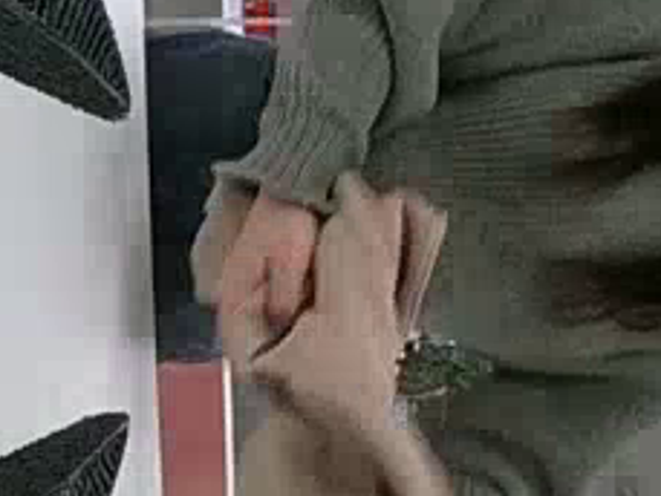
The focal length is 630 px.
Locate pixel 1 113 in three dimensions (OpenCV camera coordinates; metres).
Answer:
(-0.199, -0.081, 0.394)

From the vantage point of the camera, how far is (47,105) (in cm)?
43.7

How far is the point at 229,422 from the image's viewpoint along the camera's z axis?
3173mm

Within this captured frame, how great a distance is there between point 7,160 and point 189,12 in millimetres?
1923

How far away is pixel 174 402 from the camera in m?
2.561

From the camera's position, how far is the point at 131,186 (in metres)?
0.546

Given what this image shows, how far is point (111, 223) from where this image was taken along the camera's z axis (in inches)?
20.13

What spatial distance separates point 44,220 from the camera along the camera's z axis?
1.418ft

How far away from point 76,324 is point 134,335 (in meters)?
0.086

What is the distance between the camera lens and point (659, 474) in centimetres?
435.7

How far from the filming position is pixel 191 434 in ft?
8.941

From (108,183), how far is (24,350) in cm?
15.6

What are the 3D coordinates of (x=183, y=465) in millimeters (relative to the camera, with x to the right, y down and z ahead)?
(-610, 911, 2623)

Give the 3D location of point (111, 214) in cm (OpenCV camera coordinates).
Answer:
(-17.4, -2.6, 51.2)

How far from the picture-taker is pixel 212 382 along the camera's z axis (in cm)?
298.8
